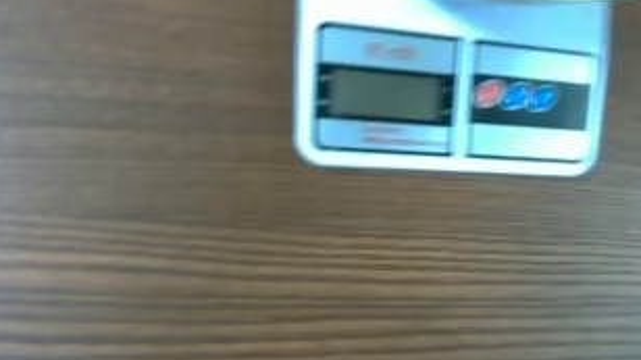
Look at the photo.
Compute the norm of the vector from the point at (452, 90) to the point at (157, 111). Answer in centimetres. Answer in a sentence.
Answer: The direct distance between the point at (452, 90) and the point at (157, 111) works out to 13.2 centimetres.
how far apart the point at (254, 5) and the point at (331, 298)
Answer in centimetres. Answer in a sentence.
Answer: A string stretched from the point at (254, 5) to the point at (331, 298) would measure 14.0 centimetres.
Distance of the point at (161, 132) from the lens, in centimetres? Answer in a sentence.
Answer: The estimated depth of the point at (161, 132) from the camera is 32.0 centimetres.
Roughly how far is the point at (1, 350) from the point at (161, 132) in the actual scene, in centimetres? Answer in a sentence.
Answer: The straight-line distance between the point at (1, 350) and the point at (161, 132) is 11.3 centimetres.
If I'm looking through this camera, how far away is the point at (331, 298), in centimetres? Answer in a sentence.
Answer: Looking through the camera, the point at (331, 298) is about 32.9 centimetres away.
